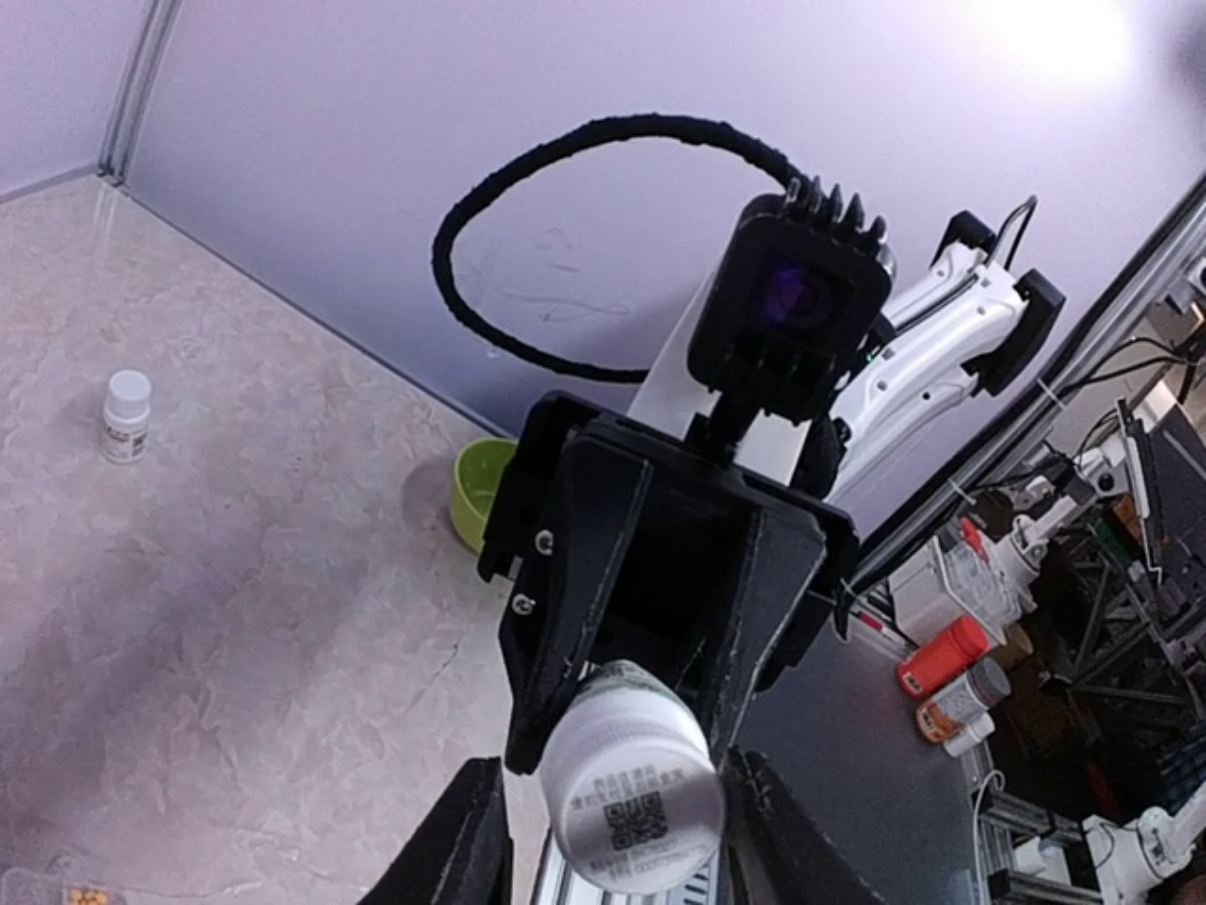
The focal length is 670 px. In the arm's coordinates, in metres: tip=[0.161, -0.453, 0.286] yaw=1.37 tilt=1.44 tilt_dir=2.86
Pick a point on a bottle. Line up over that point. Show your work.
Bottle: pixel (634, 792)
Where the gripper would land: (613, 783)
Gap right in the image: about -0.001 m
Gap up in the image: about -0.004 m
Image right, in the arm's axes = (cos(yaw), sin(yaw)) = (cos(1.37), sin(1.37)) = (0.199, 0.980)
Image up, in the arm's axes = (-sin(yaw), cos(yaw)) = (-0.980, 0.199)
Move = gap right * image right + gap up * image up = -0.001 * (0.199, 0.980) + (-0.004) * (-0.980, 0.199) = (0.004, -0.002) m
Target = tip + move = (0.161, -0.453) + (0.004, -0.002) = (0.165, -0.455) m
Distance to move = sqrt(0.004^2 + (-0.002)^2) = 0.004 m
Already lined up (within 0.02 m)? 0.004 < 0.02, so yes
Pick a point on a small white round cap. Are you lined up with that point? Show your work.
Small white round cap: pixel (127, 400)
Where the gripper would land: (613, 783)
Gap right in the image: about -0.216 m
Gap up in the image: about 0.251 m
Image right, in the arm's axes = (cos(yaw), sin(yaw)) = (cos(1.37), sin(1.37)) = (0.199, 0.980)
Image up, in the arm's axes = (-sin(yaw), cos(yaw)) = (-0.980, 0.199)
Move = gap right * image right + gap up * image up = -0.216 * (0.199, 0.980) + 0.251 * (-0.980, 0.199) = (-0.289, -0.162) m
Target = tip + move = (0.161, -0.453) + (-0.289, -0.162) = (-0.128, -0.615) m
Distance to move = sqrt((-0.289)^2 + (-0.162)^2) = 0.331 m
Lined up (within 0.02 m)? 0.331 >= 0.02, so no
